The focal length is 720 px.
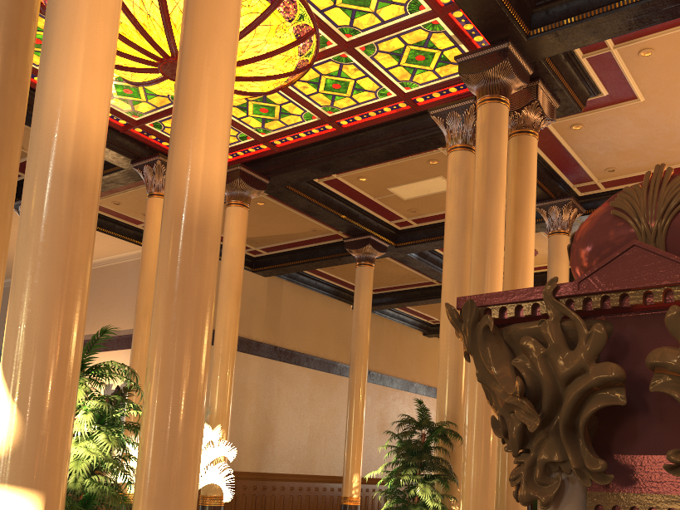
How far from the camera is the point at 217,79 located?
468 cm

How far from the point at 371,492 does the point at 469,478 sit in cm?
1332

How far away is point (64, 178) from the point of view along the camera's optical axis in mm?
3750

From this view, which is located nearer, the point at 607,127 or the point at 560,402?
the point at 560,402

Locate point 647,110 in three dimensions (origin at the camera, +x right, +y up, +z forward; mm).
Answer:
(4034, 1900, 9705)

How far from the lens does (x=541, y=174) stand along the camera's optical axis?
37.7 feet

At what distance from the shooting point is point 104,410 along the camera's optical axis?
4.44 meters

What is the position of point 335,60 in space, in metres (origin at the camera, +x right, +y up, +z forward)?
(-0.07, 2.28, 9.22)

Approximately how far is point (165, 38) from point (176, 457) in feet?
17.7

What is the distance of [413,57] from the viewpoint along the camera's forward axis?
9.03m

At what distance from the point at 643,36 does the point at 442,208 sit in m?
5.59

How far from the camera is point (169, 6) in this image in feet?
25.6

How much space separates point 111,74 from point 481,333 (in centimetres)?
365

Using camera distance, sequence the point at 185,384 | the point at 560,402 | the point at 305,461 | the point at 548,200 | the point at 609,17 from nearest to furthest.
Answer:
1. the point at 560,402
2. the point at 185,384
3. the point at 609,17
4. the point at 548,200
5. the point at 305,461

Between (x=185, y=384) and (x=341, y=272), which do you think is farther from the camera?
(x=341, y=272)

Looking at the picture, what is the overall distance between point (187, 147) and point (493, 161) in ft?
14.0

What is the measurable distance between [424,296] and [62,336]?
50.5 feet

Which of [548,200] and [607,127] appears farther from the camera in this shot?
[548,200]

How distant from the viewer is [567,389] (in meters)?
0.79

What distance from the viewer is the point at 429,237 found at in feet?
46.9

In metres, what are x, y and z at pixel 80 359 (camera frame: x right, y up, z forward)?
(-1.27, -0.52, 3.66)

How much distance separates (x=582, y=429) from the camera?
2.51ft

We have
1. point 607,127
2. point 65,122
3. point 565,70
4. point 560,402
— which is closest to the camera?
point 560,402
